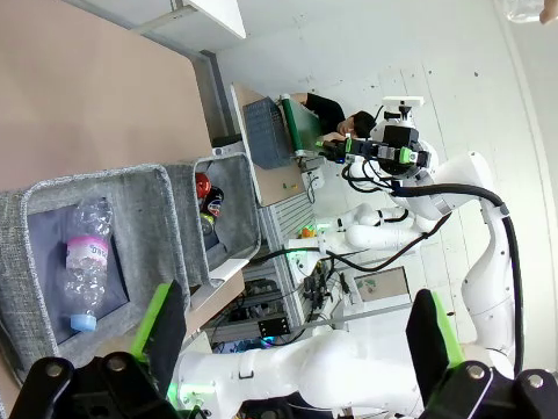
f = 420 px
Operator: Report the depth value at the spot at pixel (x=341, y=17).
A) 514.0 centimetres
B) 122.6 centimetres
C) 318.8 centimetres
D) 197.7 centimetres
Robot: C)
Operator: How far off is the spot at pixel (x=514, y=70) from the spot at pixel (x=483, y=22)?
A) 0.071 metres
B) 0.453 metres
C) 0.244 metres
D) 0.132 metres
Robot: B)
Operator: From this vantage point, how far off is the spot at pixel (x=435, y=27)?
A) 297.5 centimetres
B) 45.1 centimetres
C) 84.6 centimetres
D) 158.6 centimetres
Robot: A)
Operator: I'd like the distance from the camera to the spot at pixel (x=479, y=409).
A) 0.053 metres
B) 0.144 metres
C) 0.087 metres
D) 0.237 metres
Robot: C)
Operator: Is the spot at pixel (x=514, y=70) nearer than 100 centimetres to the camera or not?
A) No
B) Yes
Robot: A)
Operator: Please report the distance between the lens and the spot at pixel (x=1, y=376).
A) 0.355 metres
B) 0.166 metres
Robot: A)
